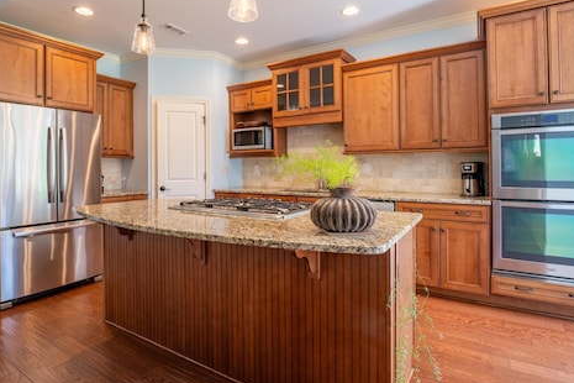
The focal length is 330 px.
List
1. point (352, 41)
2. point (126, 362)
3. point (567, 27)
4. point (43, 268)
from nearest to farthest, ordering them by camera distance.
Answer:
point (126, 362) < point (567, 27) < point (43, 268) < point (352, 41)

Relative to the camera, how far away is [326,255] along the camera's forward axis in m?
1.55

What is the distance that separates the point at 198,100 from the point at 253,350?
3.43m

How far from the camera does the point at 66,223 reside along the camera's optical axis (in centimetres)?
318

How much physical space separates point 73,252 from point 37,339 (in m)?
1.10

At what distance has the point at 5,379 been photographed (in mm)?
1879

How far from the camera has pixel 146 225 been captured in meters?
1.55

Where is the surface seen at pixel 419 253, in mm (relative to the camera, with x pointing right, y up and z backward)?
(1235, -570, -3189)

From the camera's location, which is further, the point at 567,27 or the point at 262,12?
the point at 262,12

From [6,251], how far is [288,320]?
8.74 ft

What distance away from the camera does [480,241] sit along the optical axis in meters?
2.93

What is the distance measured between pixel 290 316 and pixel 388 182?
2.62 m

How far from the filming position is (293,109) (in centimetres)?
406

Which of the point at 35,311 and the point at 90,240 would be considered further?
the point at 90,240

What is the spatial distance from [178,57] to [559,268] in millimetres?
4589

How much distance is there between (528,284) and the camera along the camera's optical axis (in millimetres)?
2795

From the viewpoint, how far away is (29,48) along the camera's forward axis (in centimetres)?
290

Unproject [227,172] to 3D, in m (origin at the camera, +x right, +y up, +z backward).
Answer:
(-0.88, 0.30, -4.74)

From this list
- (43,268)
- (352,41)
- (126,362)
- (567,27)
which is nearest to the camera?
(126,362)

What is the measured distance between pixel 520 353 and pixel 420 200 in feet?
4.27

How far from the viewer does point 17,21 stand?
322cm

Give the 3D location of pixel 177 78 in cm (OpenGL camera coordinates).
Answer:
(-149, 154, -426)

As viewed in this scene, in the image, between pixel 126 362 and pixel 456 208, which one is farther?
pixel 456 208
